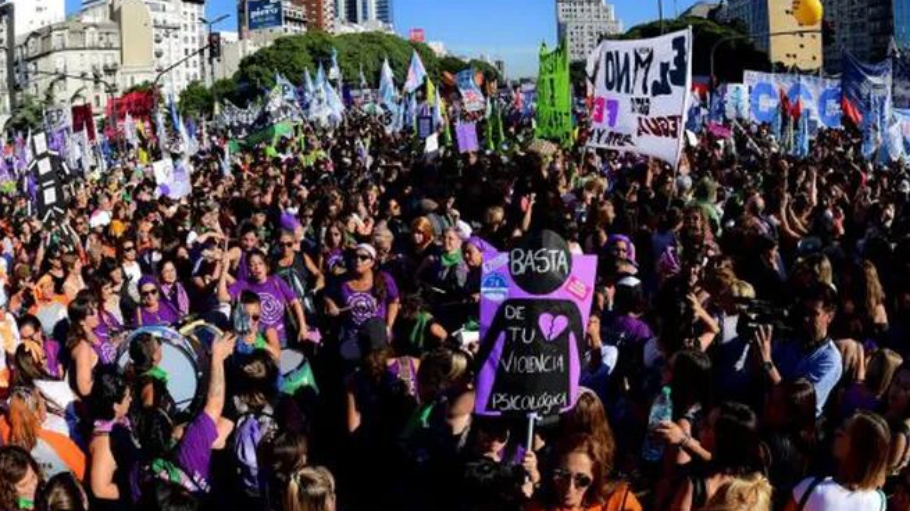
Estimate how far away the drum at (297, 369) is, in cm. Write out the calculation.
Edge pixels: (293, 348), (293, 394)
Physical size ≈ 29.7 cm
Size in pixels = 394 - 348 = 46 px
Focal length ≈ 880 px
Depth = focal length · physical size / size in pixels = 880 · 29.7 / 46 = 568.2 cm
